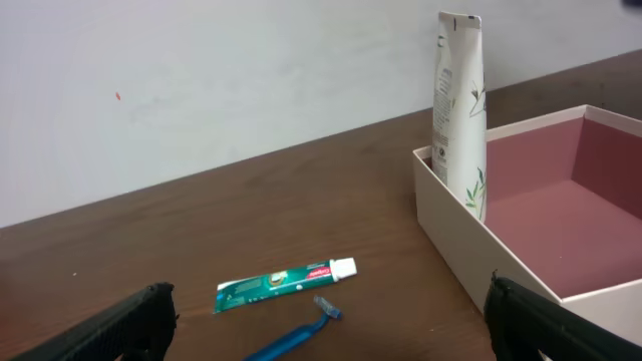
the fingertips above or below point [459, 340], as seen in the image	Above.
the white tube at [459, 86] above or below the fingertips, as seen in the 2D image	Above.
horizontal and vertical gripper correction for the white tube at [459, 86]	9.9cm to the right; 3.0cm up.
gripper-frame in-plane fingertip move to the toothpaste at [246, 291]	7.6cm to the left; 16.7cm down.
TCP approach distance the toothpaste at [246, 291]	16.9cm.
